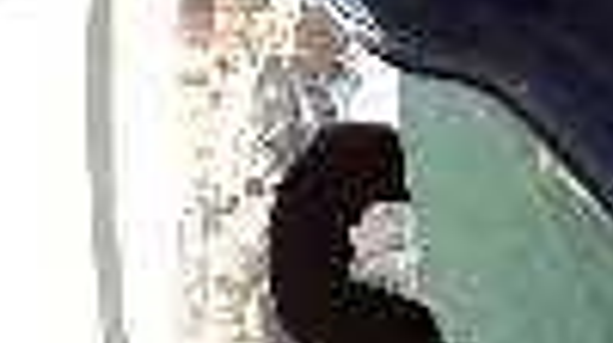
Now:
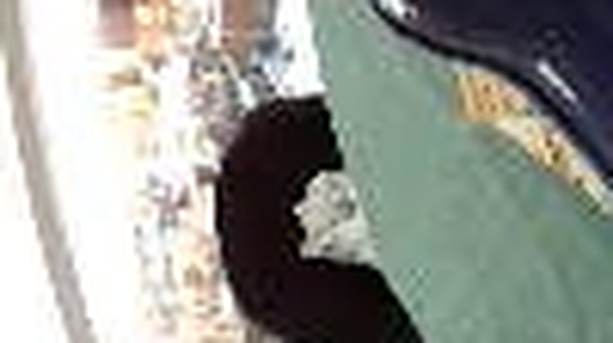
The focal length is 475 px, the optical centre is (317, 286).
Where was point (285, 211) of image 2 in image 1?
[339, 228]
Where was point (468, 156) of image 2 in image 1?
[531, 207]
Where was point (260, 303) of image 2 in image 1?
[295, 317]
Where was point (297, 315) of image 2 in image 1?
[329, 335]
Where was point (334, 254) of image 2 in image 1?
[382, 282]
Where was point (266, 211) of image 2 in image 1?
[316, 230]
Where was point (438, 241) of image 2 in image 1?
[487, 284]
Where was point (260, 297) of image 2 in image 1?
[296, 311]
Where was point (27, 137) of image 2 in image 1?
[93, 118]
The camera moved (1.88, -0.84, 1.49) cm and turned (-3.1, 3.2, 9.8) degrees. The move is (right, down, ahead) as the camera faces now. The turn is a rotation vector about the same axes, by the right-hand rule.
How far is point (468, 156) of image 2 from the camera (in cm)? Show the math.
Match in image 1: (531, 207)
Lens distortion: too large to triangulate
Depth by eye ≈ 31.3 cm
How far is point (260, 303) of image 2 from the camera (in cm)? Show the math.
Match in image 1: (295, 317)
Lens distortion: small
Without the rotation = (295, 317) rotated by (3.1, -3.2, -9.8) degrees = (272, 297)
Shift in x = 272 − 260 = 12 px
Pixels from centre = 272 − 317 = -45 px
Depth = (focal length × move right − pixels from centre × move ahead) ÷ shift = (475 × 1.88 − (-45) × 1.49) ÷ 12 = (893 − (-67.05)) ÷ 12 = 960.05 ÷ 12 = 80.0 cm
